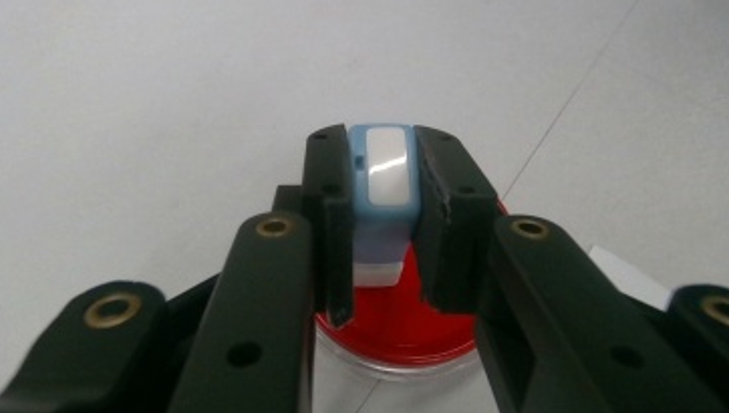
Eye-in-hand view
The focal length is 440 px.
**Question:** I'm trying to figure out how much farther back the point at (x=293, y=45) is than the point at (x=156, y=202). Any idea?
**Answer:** 41 mm.

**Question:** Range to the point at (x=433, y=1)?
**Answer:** 219 mm.

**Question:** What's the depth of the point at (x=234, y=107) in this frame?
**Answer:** 179 mm.

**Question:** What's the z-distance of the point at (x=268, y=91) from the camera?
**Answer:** 184 mm.

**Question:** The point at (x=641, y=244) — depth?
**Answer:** 167 mm.

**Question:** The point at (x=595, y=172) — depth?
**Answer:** 180 mm.

